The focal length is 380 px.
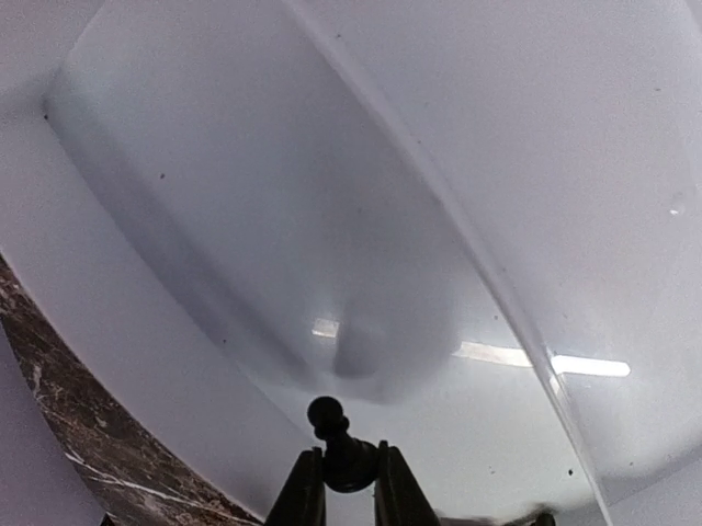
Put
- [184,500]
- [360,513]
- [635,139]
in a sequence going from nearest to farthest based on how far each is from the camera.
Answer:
1. [635,139]
2. [360,513]
3. [184,500]

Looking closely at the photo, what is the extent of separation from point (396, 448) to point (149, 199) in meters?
0.091

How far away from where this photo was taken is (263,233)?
89 mm

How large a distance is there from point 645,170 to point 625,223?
1.4 centimetres

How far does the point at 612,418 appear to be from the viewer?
95 millimetres

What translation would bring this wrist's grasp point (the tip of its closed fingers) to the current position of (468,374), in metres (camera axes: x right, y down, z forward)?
(0.032, -0.024, 0.003)

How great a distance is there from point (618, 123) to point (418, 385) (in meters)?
0.084

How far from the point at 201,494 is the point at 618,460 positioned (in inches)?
7.51

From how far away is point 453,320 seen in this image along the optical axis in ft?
0.294

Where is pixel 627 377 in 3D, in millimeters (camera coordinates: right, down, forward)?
(87, 34, 88)

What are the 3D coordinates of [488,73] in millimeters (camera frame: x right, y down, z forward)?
(30, -38, 65)

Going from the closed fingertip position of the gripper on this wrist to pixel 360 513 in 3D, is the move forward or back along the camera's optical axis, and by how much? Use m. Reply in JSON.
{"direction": "forward", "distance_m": 0.025}

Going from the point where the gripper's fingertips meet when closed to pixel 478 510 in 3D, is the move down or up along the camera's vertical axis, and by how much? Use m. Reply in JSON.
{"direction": "down", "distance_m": 0.046}

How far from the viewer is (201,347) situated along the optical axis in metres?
0.101

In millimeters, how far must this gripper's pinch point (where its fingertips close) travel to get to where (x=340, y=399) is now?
20

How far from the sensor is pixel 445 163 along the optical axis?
7.5 cm

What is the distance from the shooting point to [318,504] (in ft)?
0.230

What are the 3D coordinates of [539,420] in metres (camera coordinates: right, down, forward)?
(0.061, 0.048, 0.099)

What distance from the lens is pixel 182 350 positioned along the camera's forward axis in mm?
95

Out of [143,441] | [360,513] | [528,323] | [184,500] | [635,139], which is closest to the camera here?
[635,139]

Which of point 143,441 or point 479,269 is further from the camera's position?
point 143,441

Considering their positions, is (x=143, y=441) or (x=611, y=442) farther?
(x=143, y=441)

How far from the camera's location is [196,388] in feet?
0.303

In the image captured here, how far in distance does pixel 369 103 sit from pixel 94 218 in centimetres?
7.9

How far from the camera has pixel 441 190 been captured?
0.077 meters

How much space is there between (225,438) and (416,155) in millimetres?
85

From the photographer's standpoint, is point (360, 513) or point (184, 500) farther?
point (184, 500)
